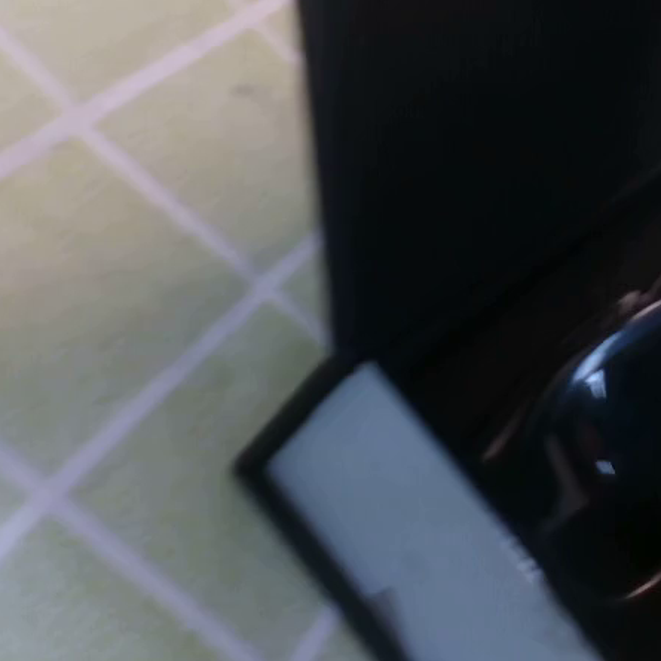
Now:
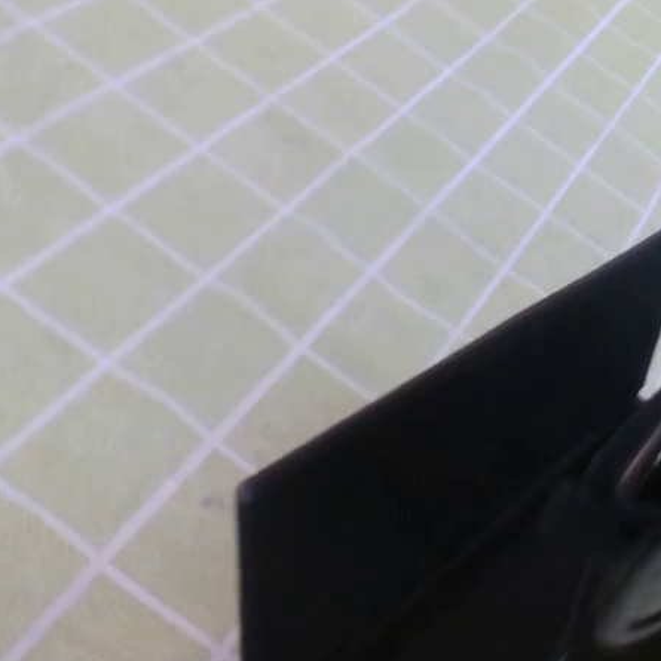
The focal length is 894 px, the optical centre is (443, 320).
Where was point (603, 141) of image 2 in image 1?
out of view
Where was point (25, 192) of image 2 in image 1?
out of view
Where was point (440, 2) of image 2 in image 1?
out of view
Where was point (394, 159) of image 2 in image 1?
out of view
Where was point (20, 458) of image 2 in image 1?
out of view
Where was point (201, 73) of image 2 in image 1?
out of view
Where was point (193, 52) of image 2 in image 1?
out of view
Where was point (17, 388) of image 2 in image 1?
out of view
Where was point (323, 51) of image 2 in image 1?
out of view
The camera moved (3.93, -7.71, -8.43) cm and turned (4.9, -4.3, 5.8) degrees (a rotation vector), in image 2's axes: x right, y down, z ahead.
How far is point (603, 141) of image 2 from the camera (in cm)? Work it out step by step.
Match in image 1: out of view, so can't triangulate
Depth by eye ≈ 45.8 cm
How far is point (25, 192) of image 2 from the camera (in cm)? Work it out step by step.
Match in image 1: out of view, so can't triangulate
Depth by eye ≈ 30.1 cm
